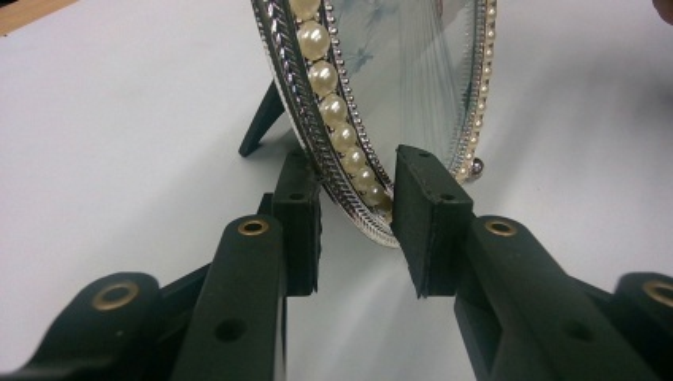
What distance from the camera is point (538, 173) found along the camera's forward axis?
0.18 m

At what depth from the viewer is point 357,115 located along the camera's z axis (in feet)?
0.30

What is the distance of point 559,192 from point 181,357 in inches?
7.51

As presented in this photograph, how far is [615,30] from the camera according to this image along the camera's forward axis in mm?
267

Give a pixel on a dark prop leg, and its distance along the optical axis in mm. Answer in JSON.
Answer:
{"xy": [261, 121], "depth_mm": 176}

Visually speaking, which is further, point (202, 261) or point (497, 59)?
point (497, 59)

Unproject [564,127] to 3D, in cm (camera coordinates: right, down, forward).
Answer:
(13.6, -3.8, 20.5)

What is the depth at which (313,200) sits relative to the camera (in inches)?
3.28

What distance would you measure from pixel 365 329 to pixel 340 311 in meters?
0.01

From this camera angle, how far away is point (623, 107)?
0.21m

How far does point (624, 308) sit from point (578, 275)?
107mm

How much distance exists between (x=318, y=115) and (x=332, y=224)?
89 mm

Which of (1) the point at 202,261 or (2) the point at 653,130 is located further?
(2) the point at 653,130

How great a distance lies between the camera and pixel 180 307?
0.07 m

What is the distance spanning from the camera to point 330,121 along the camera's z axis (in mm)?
88

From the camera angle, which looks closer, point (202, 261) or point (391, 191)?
point (391, 191)

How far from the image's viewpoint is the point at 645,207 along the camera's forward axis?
6.77 inches

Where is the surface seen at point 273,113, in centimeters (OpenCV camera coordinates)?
(-3.2, -4.0, 17.6)
